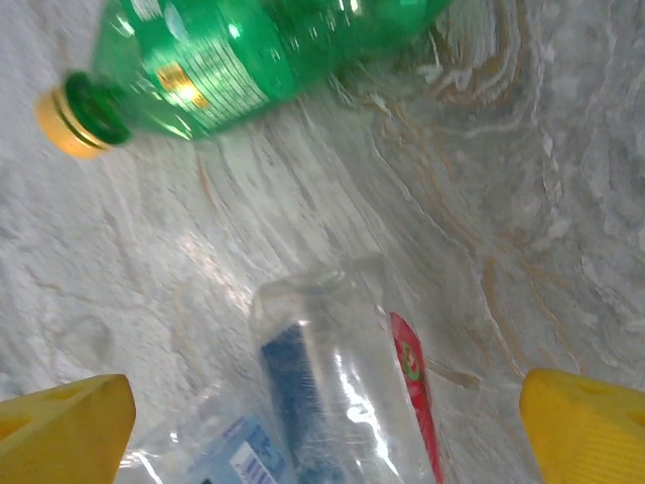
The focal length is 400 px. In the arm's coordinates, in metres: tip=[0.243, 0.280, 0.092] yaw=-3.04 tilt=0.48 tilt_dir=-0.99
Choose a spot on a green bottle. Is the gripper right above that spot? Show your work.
Green bottle: pixel (232, 50)
Going straight down, the gripper lands at: (368, 322)
Gap right in the image: about -0.032 m
Gap up in the image: about 0.094 m
Image right, in the arm's axes = (cos(yaw), sin(yaw)) = (cos(-3.04), sin(-3.04)) = (-0.995, -0.101)
Image up, in the arm's axes = (-sin(yaw), cos(yaw)) = (0.101, -0.995)
Move = gap right * image right + gap up * image up = -0.032 * (-0.995, -0.101) + 0.094 * (0.101, -0.995) = (0.041, -0.090) m
New position = tip + move = (0.243, 0.280) + (0.041, -0.090) = (0.284, 0.190) m
Length of the move = sqrt(0.041^2 + (-0.090)^2) = 0.099 m
Lined up (within 0.02 m)? 0.099 >= 0.02, so no
